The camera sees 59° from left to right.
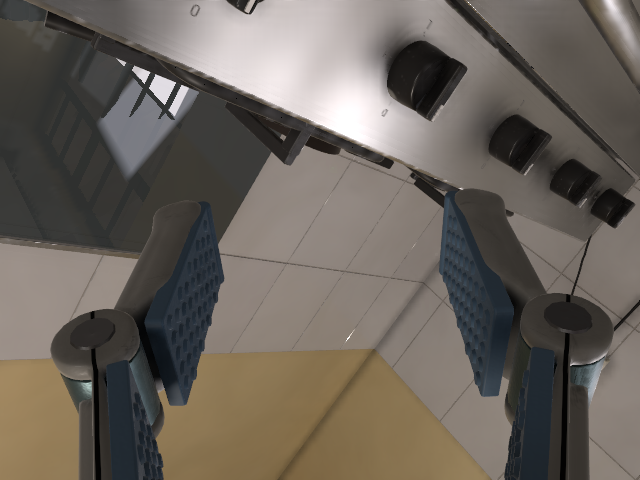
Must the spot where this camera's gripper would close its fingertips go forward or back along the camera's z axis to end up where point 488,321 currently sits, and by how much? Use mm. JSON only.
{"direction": "back", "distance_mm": 31}

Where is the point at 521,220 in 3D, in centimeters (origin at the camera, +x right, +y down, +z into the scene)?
(64.9, -6.3, 182.8)

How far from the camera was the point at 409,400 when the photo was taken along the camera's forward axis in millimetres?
2012

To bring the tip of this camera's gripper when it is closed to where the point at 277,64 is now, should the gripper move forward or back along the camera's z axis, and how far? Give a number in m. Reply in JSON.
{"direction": "forward", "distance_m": 0.148}

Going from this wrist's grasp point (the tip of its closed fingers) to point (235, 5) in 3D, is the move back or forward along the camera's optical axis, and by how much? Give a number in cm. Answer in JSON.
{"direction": "forward", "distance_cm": 8.1}

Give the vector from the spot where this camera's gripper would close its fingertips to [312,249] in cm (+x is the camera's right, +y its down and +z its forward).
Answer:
(-2.2, 2.0, 138.0)

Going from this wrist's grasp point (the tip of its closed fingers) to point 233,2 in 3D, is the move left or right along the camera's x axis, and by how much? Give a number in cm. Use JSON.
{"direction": "left", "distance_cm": 3.5}

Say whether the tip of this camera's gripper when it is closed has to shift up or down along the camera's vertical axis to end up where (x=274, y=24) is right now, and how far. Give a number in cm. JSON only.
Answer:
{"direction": "up", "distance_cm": 10.8}

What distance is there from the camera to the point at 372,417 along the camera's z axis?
2100 mm

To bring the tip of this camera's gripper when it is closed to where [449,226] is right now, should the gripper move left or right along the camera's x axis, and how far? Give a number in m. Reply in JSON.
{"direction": "right", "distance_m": 0.028}

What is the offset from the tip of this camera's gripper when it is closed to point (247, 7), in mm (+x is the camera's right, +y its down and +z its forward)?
(-30, -95, 81)

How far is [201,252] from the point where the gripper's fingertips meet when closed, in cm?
3.0

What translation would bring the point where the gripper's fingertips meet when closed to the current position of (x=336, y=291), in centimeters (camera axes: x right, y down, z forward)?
(4.8, 15.0, 158.1)

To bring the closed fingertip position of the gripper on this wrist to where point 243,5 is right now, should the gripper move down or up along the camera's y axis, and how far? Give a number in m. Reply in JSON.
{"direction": "up", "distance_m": 0.095}

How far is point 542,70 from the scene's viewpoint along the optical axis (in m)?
0.419

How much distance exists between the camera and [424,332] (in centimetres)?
199.9

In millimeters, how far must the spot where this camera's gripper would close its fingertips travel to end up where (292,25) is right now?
178
